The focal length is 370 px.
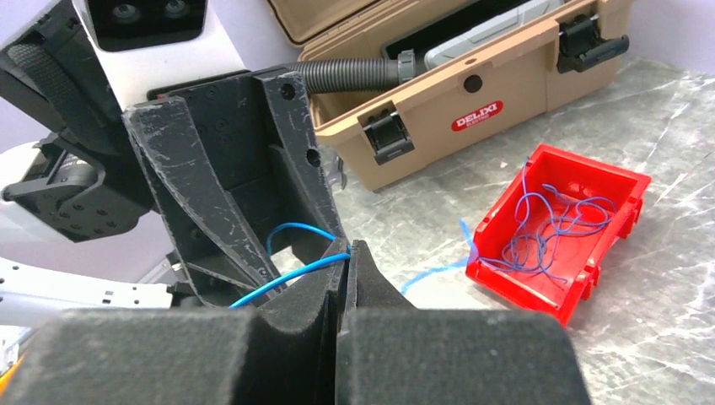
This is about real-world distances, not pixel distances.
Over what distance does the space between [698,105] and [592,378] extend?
384 mm

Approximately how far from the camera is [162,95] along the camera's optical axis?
0.15m

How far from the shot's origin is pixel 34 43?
0.17 metres

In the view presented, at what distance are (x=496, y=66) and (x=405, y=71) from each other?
111mm

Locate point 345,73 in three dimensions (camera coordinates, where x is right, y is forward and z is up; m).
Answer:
(-0.025, 0.493, 0.171)

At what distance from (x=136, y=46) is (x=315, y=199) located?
9.8 cm

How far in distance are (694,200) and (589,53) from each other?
20.8 centimetres

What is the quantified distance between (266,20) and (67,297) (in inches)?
19.16

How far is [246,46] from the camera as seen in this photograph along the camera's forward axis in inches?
24.25

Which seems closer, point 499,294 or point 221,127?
point 221,127

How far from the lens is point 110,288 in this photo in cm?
41.7

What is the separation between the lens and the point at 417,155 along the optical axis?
0.57 m

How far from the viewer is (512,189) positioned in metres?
0.43

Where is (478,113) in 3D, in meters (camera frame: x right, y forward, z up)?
(0.165, 0.526, 0.126)

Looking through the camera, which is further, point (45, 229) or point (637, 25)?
point (637, 25)

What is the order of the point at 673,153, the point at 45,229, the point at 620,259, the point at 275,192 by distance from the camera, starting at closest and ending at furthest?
1. the point at 275,192
2. the point at 45,229
3. the point at 620,259
4. the point at 673,153

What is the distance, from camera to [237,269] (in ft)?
0.54

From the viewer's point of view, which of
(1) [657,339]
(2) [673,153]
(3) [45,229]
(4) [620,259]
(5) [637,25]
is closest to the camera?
(3) [45,229]

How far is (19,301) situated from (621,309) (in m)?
0.62

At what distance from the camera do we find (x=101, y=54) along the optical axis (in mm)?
148

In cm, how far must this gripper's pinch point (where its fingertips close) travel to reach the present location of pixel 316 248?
3.7

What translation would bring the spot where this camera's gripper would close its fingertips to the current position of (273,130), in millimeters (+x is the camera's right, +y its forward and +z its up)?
(-37, 22, 52)

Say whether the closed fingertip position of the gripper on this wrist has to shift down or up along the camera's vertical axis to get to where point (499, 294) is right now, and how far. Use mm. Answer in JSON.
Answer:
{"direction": "down", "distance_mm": 90}

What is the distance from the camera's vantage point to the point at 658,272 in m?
0.39

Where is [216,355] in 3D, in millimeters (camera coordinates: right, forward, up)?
(-12, 31, -13)

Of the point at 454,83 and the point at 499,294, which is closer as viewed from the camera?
the point at 499,294

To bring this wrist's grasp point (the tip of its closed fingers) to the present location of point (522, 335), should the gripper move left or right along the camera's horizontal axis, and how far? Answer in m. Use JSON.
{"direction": "right", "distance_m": 0.019}
